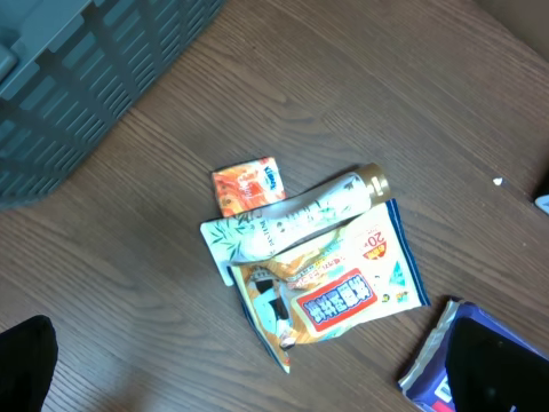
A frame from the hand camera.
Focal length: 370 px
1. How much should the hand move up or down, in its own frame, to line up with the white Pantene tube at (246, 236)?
5.4 inches down
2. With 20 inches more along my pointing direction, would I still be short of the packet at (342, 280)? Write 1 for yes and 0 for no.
0
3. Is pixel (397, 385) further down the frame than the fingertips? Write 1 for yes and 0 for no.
1
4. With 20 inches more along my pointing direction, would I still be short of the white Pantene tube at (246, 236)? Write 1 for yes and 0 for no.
0
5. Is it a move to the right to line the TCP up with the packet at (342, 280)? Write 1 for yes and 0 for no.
1
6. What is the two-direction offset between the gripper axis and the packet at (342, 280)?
4.2 inches right, then 7.3 inches down
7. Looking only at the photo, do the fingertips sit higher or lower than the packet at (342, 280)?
lower
